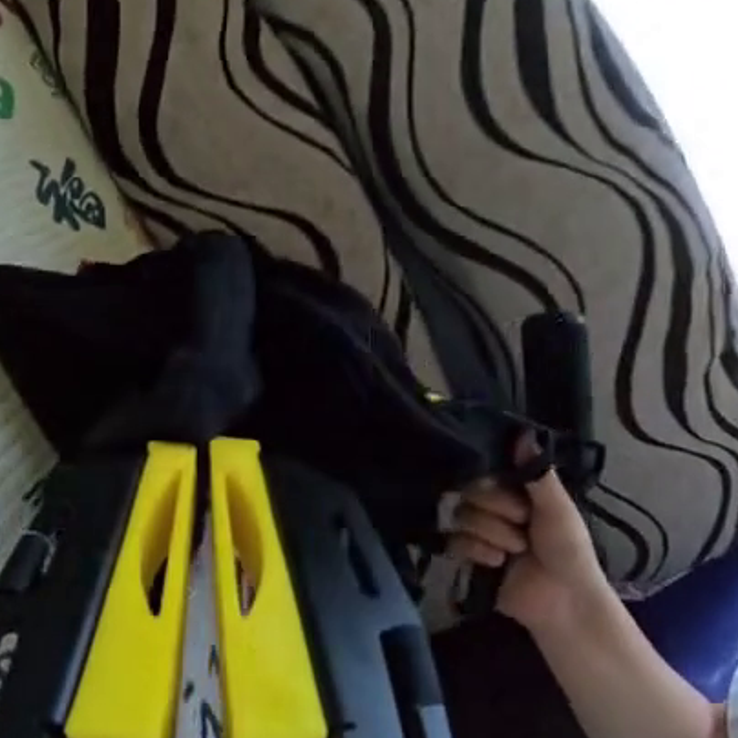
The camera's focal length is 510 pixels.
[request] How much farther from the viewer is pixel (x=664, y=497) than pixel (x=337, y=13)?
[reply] 6.2 in.
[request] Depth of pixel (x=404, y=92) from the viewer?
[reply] 21.0 in.
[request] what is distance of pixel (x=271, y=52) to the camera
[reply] 20.8 in.
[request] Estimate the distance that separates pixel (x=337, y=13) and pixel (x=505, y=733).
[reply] 34.9 in.
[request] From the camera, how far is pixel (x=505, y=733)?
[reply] 22.8 in.
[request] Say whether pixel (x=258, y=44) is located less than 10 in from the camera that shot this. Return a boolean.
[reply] False
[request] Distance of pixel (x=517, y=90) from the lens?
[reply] 20.7 in.
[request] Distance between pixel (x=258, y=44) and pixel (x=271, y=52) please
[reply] 0.7 in.
